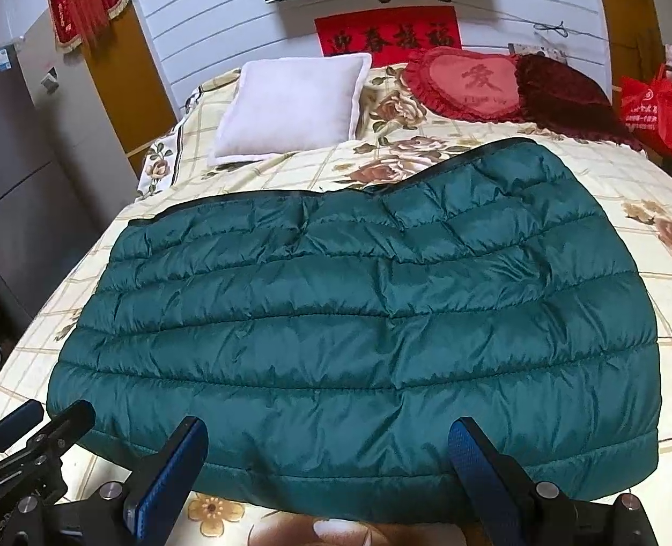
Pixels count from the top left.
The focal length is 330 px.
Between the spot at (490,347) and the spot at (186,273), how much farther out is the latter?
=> 8.0 centimeters
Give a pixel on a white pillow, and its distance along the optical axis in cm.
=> (294,107), 79.8 centimeters
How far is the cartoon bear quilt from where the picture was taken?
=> There isn't a cartoon bear quilt in this view.
